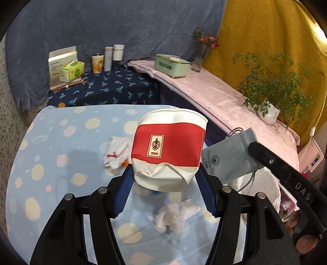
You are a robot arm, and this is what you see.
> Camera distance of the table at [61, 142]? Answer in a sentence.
The table at [61, 142] has a depth from the camera of 0.276m.
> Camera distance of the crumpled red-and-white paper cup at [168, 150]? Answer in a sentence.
The crumpled red-and-white paper cup at [168, 150] has a depth from the camera of 0.123m.
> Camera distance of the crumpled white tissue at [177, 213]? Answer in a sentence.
The crumpled white tissue at [177, 213] has a depth from the camera of 0.228m.
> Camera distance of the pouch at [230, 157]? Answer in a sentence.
The pouch at [230, 157] has a depth from the camera of 0.152m.
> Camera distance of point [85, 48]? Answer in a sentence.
Point [85, 48] has a depth from the camera of 0.588m.
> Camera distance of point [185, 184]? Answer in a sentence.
Point [185, 184] has a depth from the camera of 0.109m.
